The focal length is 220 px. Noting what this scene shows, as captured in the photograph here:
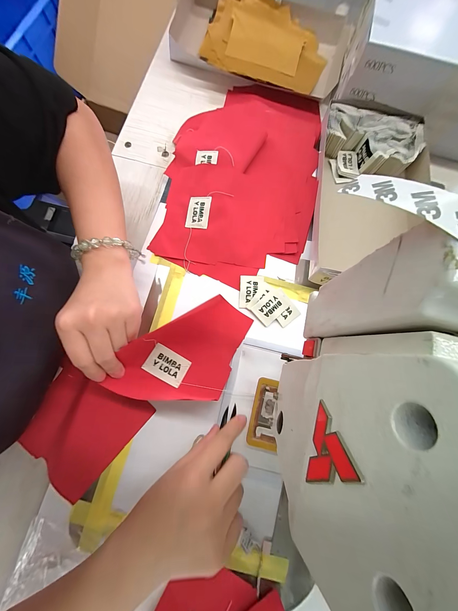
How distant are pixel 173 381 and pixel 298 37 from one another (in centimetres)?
68.7

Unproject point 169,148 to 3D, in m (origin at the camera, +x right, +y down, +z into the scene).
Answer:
(-0.105, -0.279, 0.388)

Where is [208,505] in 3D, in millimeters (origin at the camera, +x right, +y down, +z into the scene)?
(-16, 154, 169)

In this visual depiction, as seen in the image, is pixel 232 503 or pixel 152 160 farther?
pixel 152 160

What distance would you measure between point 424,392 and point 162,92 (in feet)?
1.918

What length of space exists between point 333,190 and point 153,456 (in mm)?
476

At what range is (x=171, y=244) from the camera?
0.328 metres

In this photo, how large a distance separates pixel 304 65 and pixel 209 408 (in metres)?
0.652

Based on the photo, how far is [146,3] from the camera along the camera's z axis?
59.6 centimetres

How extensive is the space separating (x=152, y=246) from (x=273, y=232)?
7.33 inches

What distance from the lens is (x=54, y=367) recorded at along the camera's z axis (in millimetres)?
295

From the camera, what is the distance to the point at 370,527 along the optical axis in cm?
7.4

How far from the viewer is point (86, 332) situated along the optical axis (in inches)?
7.61

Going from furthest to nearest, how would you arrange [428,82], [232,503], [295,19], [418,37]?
[295,19] → [418,37] → [428,82] → [232,503]

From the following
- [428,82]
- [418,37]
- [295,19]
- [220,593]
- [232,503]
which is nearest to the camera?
[232,503]

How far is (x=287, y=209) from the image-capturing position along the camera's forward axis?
34.8cm

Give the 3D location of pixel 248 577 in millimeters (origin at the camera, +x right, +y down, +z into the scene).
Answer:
(22, 315, 253)

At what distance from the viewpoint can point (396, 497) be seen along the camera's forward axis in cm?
6.8

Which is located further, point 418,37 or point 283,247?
point 418,37

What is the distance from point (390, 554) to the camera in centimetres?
6.5

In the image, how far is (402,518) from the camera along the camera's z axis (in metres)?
0.065

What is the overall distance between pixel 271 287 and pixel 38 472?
0.387m
